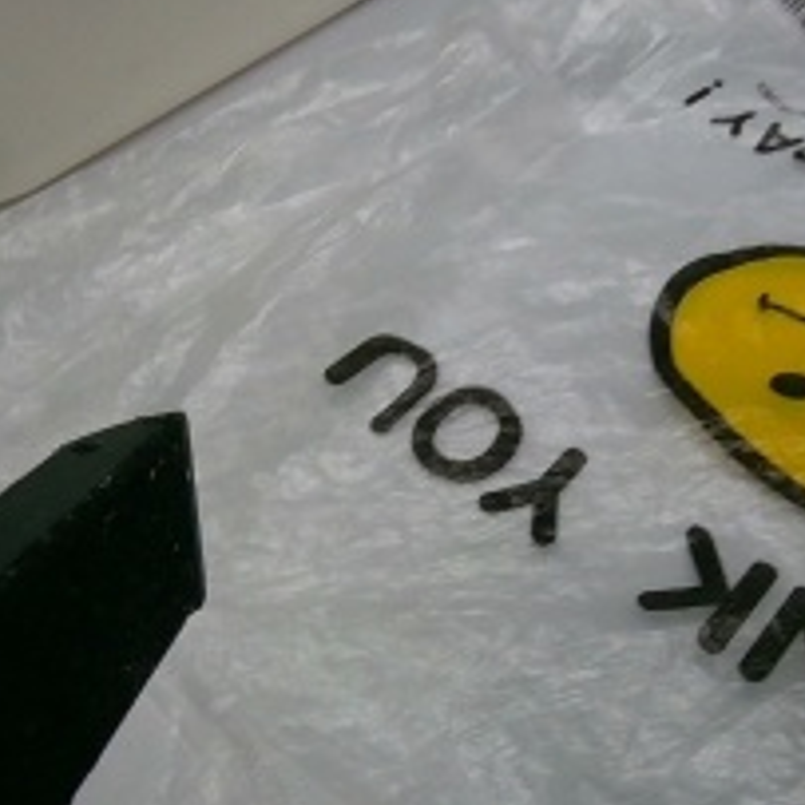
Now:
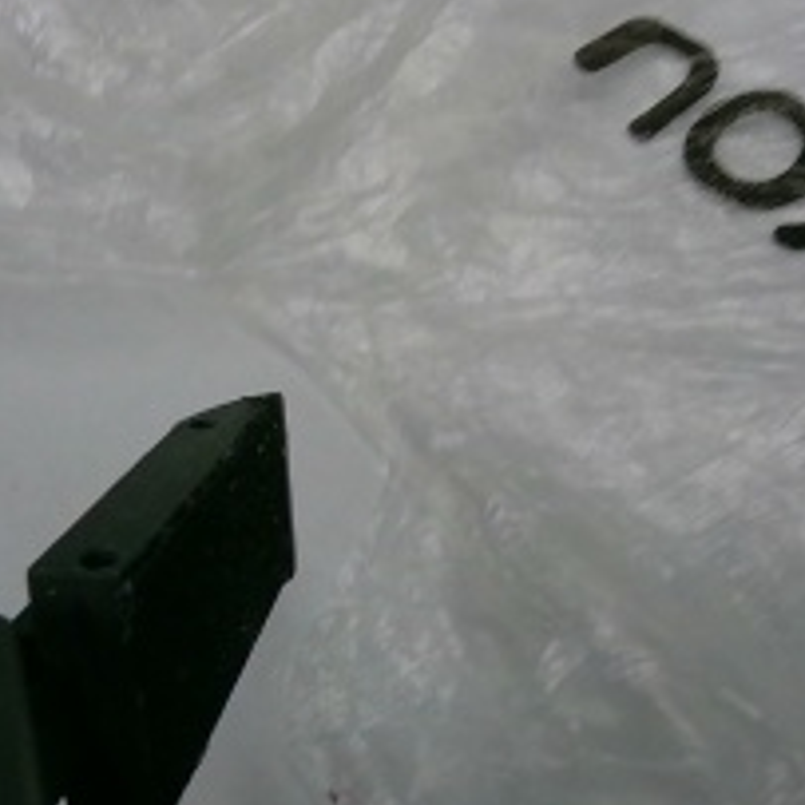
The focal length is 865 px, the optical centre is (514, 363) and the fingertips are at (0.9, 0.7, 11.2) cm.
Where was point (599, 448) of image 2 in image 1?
[342, 694]
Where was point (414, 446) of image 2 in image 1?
[198, 709]
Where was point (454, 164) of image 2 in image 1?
[231, 472]
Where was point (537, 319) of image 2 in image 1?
[297, 591]
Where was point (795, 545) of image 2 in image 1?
[489, 755]
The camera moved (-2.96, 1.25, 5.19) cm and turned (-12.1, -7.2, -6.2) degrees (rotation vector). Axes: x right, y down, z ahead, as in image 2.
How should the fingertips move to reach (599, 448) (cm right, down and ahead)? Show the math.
In image 1: (342, 694)
Lens distortion: small
With the camera's turn undone = (342, 694) rotated by (12.1, 7.2, 6.2) degrees = (436, 481)
Shift in x = 436 - 599 = -163 px
Pixels from centre = 436 - 514 = -78 px
Depth = (focal length · move right - pixels from centre · move ahead) / shift = (865 · (-2.96) - (-78) · 5.19) / (-163) = (-2560.4 - (-404.82)) / (-163) = -2155.58 / (-163) = 13.2 cm
Right of the camera = (x - centre x) · depth / focal length = (599 - 514) · 13.2 / 865 = 1.3 cm
Down from the camera = (y - centre y) · depth / focal length = (448 - 363) · 13.2 / 865 = 1.3 cm
From the fingertips = (right, down, depth) - fingertips = (1.3, 1.3, 13.2) - (0.9, 0.7, 11.2) = (0.4, 0.6, 2.0) cm
Would closing now pinch that exact spot? no
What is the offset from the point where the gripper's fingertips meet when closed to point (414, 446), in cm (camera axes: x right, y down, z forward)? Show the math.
In image 1: (198, 709)
Lens distortion: small
With the camera's turn undone = (198, 709) rotated by (12.1, 7.2, 6.2) degrees = (307, 476)
Shift in x = 307 - 414 = -107 px
Pixels from centre = 307 - 514 = -207 px
Depth = (focal length · move right - pixels from centre · move ahead) / shift = (865 · (-2.96) - (-207) · 5.19) / (-107) = (-2560.4 - (-1074.33)) / (-107) = -1486.07 / (-107) = 13.9 cm
Right of the camera = (x - centre x) · depth / focal length = (414 - 514) · 13.9 / 865 = -1.6 cm
Down from the camera = (y - centre y) · depth / focal length = (446 - 363) · 13.9 / 865 = 1.3 cm
From the fingertips = (right, down, depth) - fingertips = (-1.6, 1.3, 13.9) - (0.9, 0.7, 11.2) = (-2.5, 0.6, 2.7) cm
Would closing now pinch that exact spot? no
